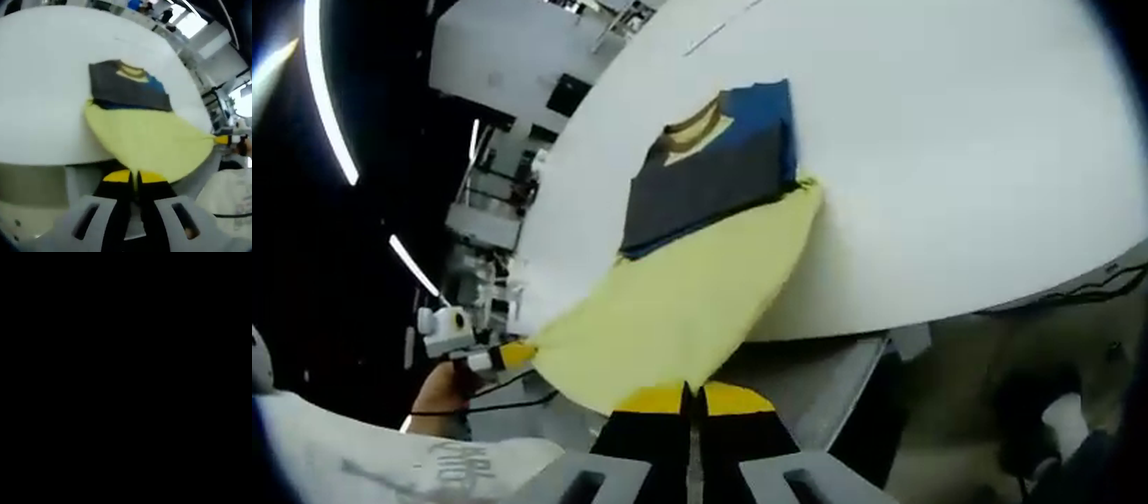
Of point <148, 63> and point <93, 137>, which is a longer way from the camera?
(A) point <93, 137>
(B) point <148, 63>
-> B
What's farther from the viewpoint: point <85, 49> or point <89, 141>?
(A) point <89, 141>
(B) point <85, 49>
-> B
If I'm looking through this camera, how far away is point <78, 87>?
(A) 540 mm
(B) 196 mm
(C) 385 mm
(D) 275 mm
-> D
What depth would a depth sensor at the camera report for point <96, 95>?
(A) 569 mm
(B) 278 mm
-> B
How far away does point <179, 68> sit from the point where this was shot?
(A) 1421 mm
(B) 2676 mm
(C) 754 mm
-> C
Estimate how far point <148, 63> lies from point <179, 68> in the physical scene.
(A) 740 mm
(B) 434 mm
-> B
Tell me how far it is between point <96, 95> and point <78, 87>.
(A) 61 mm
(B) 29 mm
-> A
